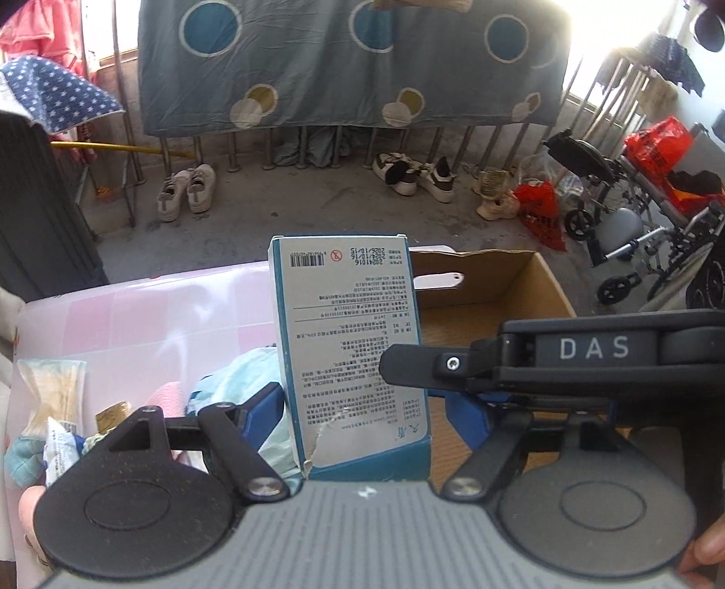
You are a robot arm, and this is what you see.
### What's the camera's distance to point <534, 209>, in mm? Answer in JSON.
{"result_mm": 1233}

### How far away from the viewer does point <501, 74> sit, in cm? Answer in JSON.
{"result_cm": 101.1}

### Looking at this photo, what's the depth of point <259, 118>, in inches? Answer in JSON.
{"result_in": 40.8}

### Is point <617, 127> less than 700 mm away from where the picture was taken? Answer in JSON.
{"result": false}

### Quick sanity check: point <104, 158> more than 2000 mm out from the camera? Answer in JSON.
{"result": false}

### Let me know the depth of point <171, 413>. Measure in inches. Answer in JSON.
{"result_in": 12.2}

